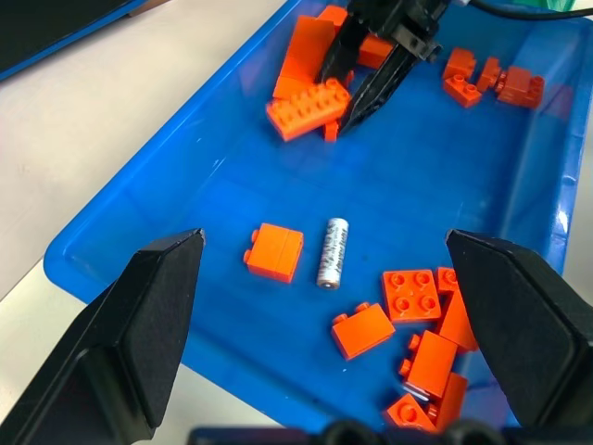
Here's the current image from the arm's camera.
At what distance from the camera does the battery near (331, 252) appear?

22.3 centimeters

Tell me how far into the scene the spot at pixel (398, 260) sits, measured from the camera.

23.2 centimeters

Distance of the spot at pixel (288, 394) relative to the battery near (331, 252)?

9.4 centimeters

How long would a straight line from the spot at pixel (380, 420) to the spot at pixel (292, 130) be?

18.4 centimeters

From this vantage point, how far off is the spot at pixel (288, 394)?

14.9 centimeters

